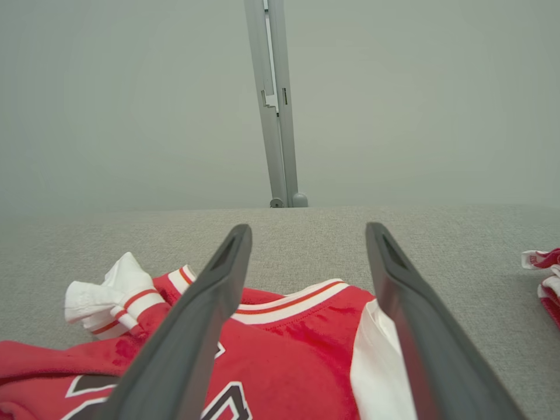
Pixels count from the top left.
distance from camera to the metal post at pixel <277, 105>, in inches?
25.7 in.
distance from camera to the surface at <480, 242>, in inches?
12.4 in.
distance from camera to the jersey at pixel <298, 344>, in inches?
7.9 in.
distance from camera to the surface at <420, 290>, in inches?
2.9 in.
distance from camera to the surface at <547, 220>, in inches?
13.8 in.
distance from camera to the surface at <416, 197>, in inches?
27.6 in.
